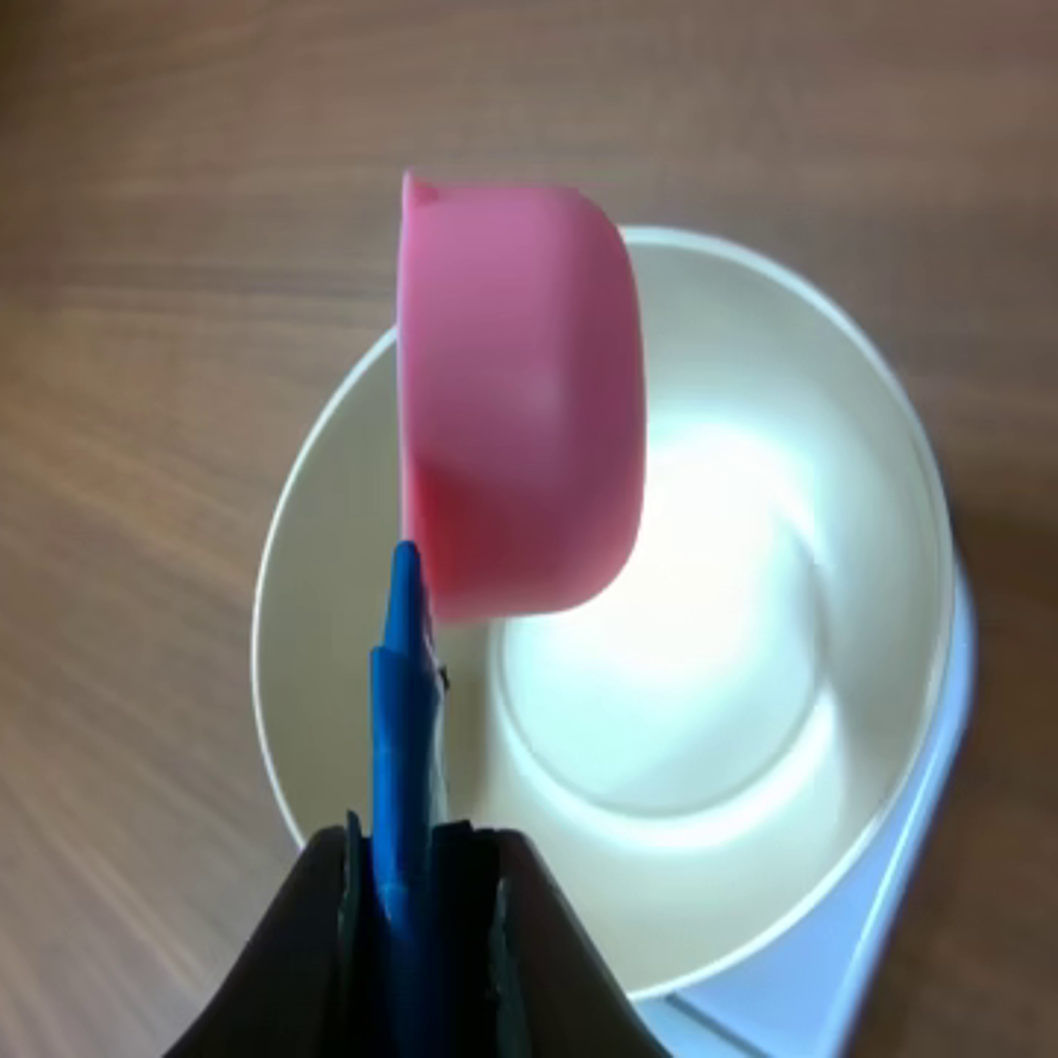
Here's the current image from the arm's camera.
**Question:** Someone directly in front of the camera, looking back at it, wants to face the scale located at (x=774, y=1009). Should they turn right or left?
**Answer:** Left

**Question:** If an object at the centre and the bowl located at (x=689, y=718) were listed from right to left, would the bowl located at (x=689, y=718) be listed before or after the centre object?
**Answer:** Before

